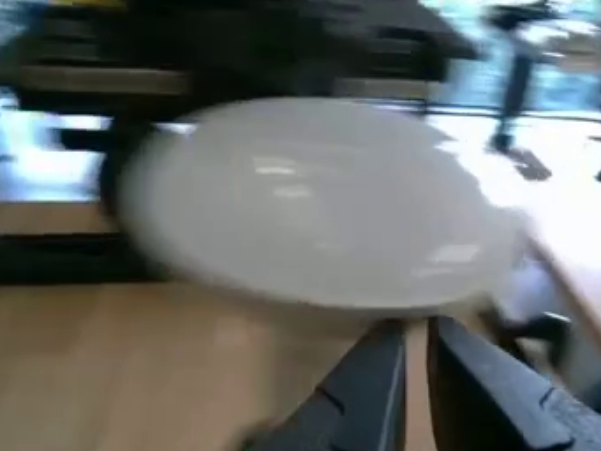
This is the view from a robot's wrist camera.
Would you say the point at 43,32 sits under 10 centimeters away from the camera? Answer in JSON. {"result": false}
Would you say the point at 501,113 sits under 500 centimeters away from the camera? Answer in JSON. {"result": true}
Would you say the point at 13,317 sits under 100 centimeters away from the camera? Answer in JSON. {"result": true}
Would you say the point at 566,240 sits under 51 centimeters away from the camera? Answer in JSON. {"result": false}
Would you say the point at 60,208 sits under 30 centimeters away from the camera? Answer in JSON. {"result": false}
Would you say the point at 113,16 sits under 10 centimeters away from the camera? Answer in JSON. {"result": false}
